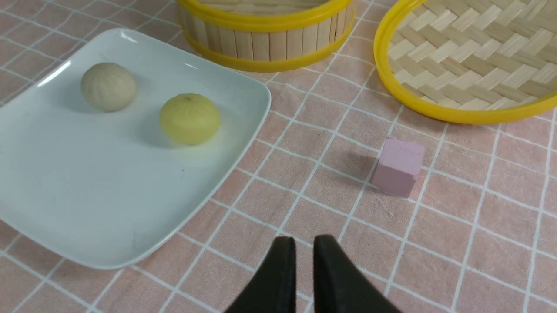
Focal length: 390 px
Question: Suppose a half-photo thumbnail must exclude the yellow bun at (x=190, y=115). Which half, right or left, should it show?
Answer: right

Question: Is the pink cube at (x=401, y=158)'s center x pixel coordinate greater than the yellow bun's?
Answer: yes

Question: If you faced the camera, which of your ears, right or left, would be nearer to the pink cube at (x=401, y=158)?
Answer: left

